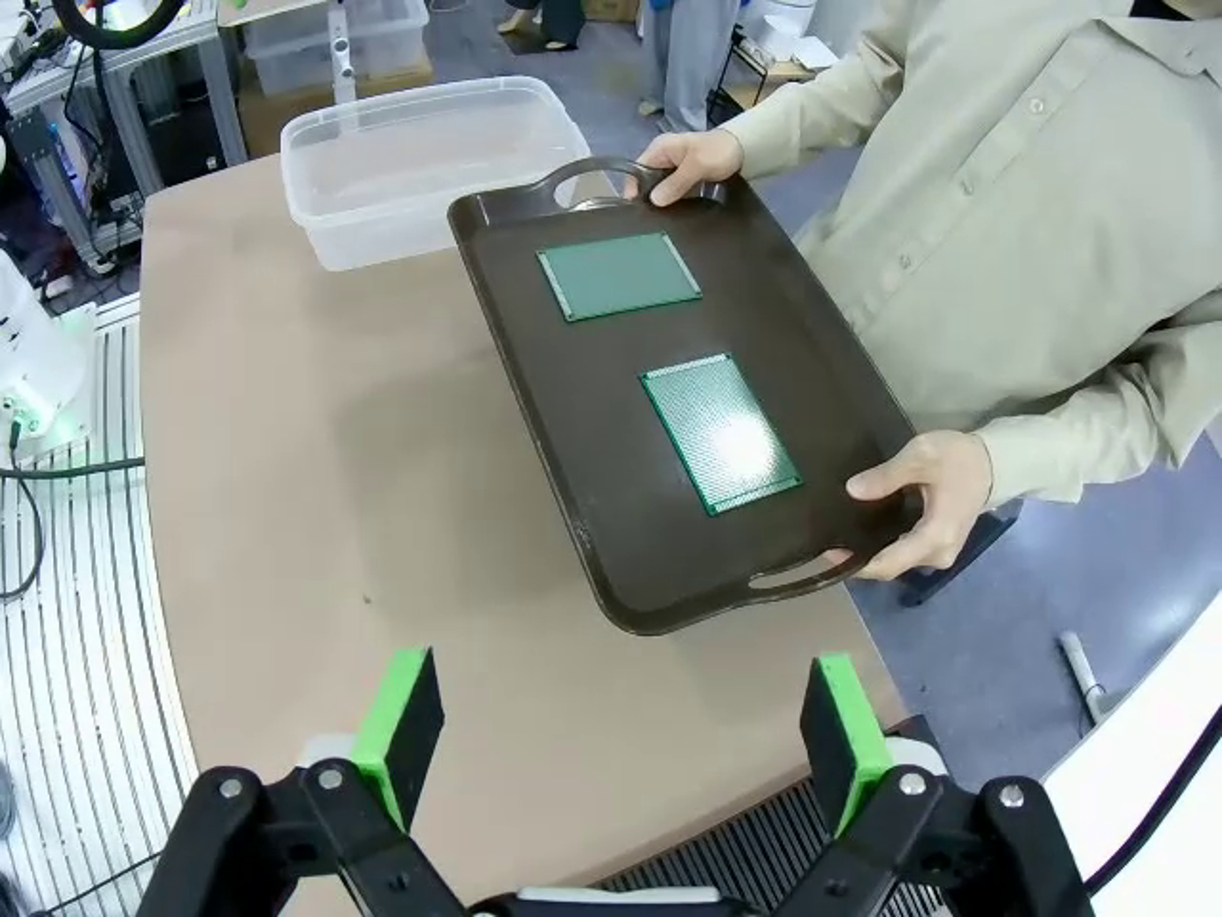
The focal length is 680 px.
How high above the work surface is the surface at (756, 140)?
approx. 20.0 cm

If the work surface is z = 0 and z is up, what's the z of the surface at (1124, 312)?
approx. 31.7 cm

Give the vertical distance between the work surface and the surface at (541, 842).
approx. 0.0 cm

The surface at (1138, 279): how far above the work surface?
approx. 34.8 cm

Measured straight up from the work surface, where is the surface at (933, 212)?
approx. 25.9 cm

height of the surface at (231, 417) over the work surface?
approx. 0.0 cm

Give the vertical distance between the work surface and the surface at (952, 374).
approx. 16.8 cm

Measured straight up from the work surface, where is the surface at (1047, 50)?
approx. 43.2 cm

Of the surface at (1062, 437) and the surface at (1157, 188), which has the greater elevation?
the surface at (1157, 188)

